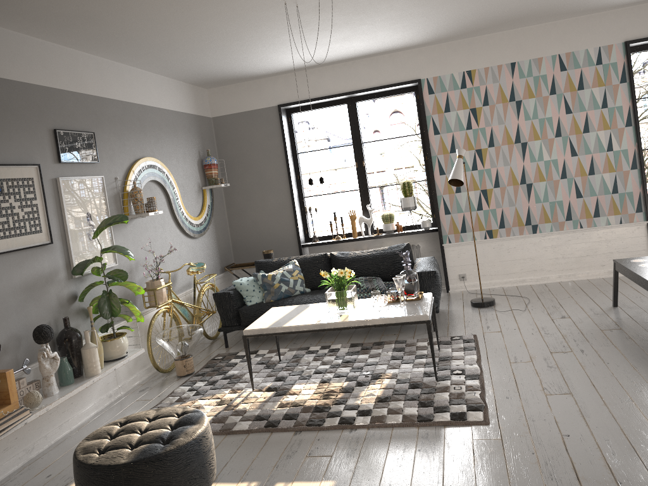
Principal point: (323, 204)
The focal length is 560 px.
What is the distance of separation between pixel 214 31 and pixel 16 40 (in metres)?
1.55

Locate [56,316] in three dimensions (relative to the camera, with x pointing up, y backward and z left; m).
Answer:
(-0.84, -4.20, 2.01)

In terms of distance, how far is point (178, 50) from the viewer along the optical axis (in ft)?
17.6

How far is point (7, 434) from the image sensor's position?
3275mm

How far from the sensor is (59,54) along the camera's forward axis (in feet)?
15.2

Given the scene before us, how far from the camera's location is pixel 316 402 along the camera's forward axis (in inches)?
156

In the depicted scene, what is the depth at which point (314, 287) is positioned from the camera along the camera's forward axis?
6.11 metres

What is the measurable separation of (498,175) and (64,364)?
498 centimetres

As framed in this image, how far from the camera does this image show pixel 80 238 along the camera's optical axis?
4545 millimetres

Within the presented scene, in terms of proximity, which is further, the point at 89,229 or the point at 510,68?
the point at 510,68

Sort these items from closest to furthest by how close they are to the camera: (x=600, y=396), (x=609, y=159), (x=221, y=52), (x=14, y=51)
(x=600, y=396), (x=14, y=51), (x=221, y=52), (x=609, y=159)

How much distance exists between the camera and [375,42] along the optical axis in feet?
20.2

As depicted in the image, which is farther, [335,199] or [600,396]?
[335,199]

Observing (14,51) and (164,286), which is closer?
(14,51)

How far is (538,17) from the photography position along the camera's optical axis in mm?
6108

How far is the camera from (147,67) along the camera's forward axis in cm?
581

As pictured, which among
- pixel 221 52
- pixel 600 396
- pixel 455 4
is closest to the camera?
pixel 600 396

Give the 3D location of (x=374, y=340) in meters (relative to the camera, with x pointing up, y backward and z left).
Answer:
(-1.29, -5.31, -0.48)

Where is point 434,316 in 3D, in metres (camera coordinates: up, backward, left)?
(-0.94, -4.70, -0.93)

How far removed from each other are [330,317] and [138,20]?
8.99 ft

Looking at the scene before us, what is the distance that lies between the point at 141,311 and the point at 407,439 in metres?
3.02

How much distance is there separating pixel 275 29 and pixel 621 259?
3810 millimetres

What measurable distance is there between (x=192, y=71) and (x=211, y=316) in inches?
112
